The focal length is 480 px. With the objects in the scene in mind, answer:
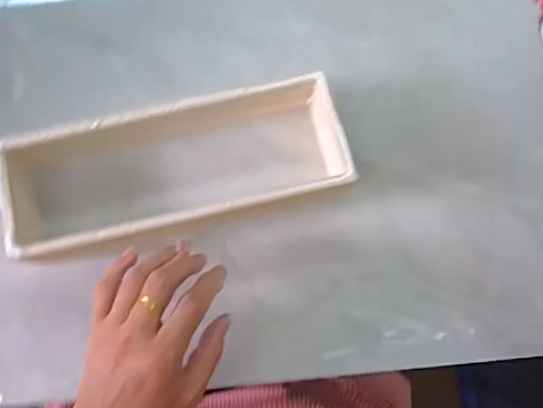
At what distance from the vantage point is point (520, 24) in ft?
1.553

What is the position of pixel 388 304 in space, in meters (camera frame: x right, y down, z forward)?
(0.106, 0.090, 0.438)

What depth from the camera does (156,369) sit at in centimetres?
31.0

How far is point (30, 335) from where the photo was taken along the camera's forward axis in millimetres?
414

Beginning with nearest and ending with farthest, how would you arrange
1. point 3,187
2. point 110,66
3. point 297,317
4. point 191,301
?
point 191,301 < point 3,187 < point 297,317 < point 110,66

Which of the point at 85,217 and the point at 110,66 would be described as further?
the point at 110,66

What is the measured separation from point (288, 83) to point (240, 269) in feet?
0.546

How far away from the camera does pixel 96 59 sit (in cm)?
47.4

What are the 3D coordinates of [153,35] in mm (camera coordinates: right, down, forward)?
(-118, -168, 477)

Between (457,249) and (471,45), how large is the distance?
0.659 ft

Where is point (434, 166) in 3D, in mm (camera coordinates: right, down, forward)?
(149, -34, 442)

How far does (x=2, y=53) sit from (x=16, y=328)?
0.265 m

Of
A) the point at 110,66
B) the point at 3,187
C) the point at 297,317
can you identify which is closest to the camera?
the point at 3,187

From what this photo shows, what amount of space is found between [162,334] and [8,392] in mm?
188

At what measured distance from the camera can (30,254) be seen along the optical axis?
369 millimetres

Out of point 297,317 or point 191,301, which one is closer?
point 191,301

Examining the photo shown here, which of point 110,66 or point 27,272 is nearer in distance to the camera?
point 27,272

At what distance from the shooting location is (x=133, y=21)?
47.8 centimetres

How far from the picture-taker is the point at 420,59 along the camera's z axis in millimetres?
467

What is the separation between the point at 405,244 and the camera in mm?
439

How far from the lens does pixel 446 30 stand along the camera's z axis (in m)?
0.475

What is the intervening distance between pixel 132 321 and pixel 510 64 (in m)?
0.412

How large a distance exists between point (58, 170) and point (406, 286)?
0.322m
